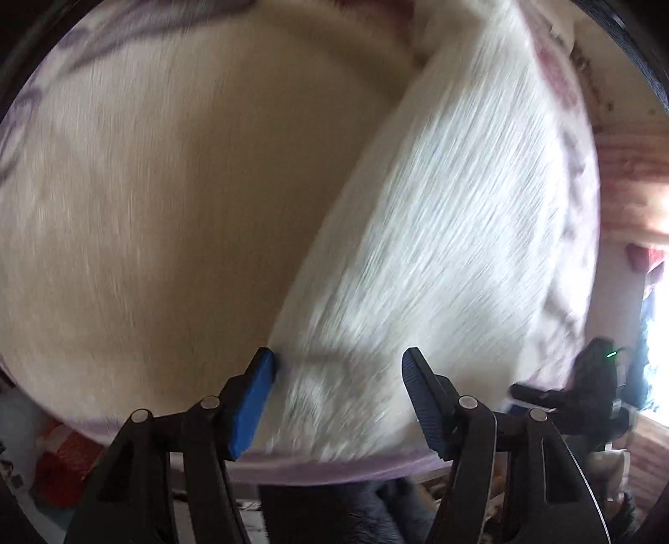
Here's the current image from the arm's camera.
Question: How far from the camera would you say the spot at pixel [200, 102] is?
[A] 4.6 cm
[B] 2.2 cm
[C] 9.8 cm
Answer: [C] 9.8 cm

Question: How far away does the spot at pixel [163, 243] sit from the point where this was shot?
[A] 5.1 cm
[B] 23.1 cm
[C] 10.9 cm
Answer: [C] 10.9 cm

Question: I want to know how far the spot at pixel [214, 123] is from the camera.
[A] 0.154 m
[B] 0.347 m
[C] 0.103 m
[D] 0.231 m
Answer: [C] 0.103 m

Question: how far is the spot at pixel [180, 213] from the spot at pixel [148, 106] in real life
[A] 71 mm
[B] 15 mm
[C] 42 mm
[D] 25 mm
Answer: [A] 71 mm

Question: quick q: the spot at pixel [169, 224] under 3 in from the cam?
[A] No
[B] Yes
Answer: [A] No

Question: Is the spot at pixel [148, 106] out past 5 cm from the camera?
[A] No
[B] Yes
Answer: [B] Yes

